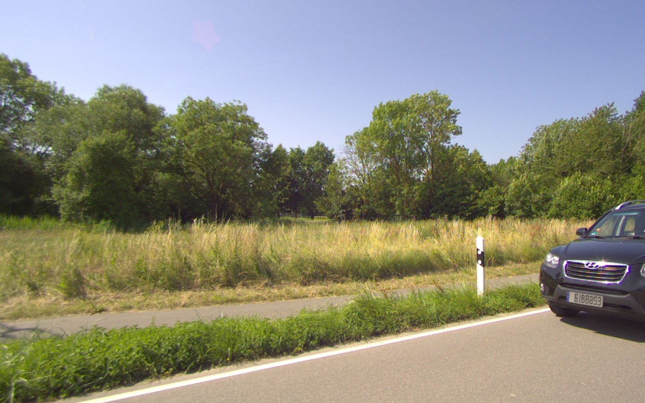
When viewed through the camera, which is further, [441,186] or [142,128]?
[441,186]

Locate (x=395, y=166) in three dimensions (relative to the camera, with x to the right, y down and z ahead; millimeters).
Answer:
(8931, -4038, 48022)

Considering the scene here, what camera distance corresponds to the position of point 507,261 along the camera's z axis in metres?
12.5

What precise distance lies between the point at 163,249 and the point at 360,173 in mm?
40481

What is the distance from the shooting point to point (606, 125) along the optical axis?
41523 mm

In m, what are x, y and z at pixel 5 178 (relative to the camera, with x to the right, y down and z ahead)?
(-24.77, -1.74, 32.05)

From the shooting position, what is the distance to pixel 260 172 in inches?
1867

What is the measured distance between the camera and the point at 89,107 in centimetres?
3409

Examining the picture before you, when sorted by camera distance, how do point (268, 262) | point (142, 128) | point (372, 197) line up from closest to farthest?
point (268, 262) → point (142, 128) → point (372, 197)

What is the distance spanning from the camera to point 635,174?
121 feet

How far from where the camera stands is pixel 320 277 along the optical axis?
32.2 ft

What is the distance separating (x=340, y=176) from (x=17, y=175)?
31.7m

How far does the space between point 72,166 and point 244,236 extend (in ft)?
85.9

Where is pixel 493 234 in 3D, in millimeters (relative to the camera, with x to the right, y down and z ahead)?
(5863, 1084, 13389)

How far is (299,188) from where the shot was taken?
7360cm

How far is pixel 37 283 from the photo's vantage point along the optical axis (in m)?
8.61

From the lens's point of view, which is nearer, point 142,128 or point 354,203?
point 142,128

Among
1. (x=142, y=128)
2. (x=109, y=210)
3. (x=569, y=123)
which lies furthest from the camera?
(x=569, y=123)

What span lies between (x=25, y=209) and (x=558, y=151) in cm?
5383

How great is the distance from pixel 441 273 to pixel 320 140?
69964 millimetres

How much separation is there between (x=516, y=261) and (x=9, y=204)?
123ft

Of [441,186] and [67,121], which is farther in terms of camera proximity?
[441,186]

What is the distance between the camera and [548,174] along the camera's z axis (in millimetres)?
44065
